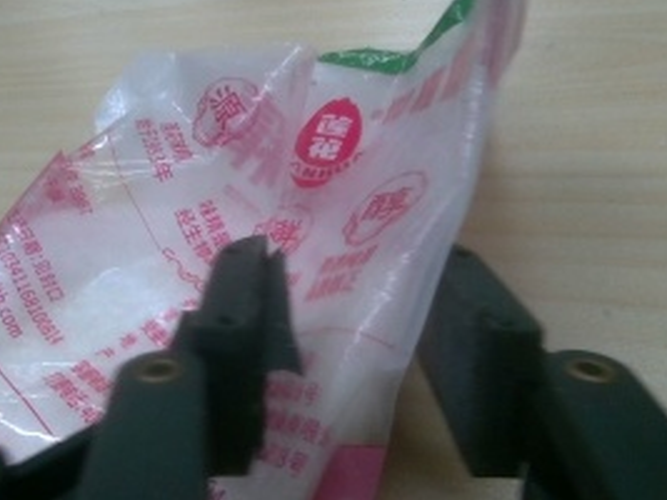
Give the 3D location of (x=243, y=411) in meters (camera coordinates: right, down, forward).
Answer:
(-0.013, 0.022, 0.075)

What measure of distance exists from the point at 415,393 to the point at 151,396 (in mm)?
88

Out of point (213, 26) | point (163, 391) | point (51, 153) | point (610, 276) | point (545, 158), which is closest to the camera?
point (163, 391)

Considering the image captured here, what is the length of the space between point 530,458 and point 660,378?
77 mm

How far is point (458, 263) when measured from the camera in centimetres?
9.3

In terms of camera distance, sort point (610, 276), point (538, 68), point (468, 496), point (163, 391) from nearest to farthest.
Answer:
point (163, 391) → point (468, 496) → point (610, 276) → point (538, 68)

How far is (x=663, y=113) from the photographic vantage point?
0.17 meters

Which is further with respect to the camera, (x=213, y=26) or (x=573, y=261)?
(x=213, y=26)

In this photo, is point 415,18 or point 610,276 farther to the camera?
point 415,18

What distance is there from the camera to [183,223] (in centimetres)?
14.7

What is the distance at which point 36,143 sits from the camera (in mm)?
225

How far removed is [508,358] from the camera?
75mm

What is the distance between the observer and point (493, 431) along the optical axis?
77mm

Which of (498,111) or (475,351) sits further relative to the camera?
(498,111)

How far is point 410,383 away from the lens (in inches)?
5.37

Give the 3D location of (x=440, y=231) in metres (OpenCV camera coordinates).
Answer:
(0.017, -0.003, 0.090)

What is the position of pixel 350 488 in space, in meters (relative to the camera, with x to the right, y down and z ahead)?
(0.002, 0.036, 0.083)

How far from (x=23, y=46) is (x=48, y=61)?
29mm

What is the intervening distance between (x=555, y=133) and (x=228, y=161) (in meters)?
0.10

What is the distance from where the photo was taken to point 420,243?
89 millimetres

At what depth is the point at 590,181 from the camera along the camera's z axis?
0.541 ft

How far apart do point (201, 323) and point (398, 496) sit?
7.7 cm
